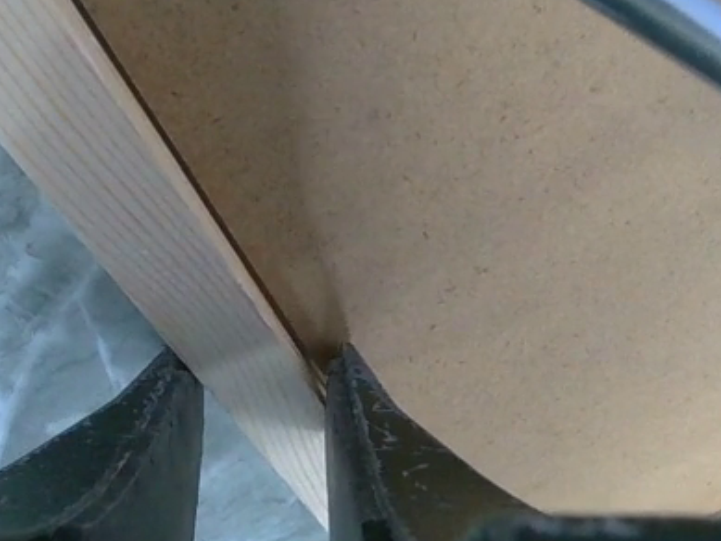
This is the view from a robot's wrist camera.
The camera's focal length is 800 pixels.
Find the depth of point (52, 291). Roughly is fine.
5 inches

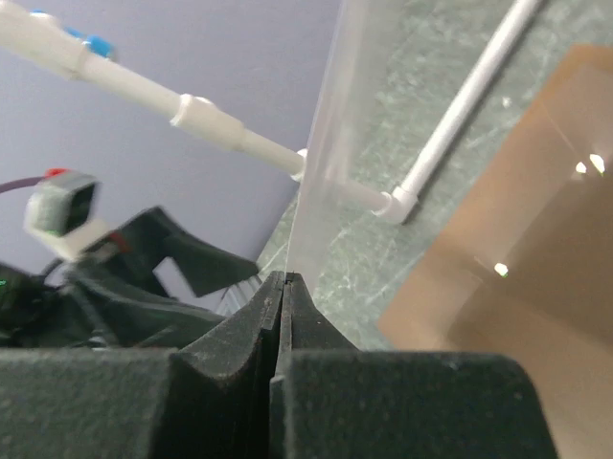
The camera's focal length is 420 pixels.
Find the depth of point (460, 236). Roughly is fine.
20 inches

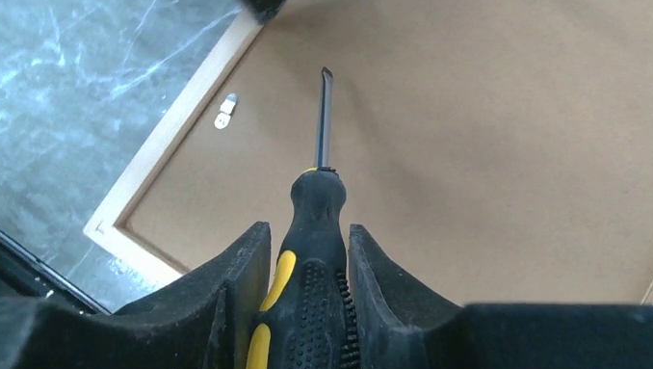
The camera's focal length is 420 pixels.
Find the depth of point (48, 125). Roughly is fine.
11 inches

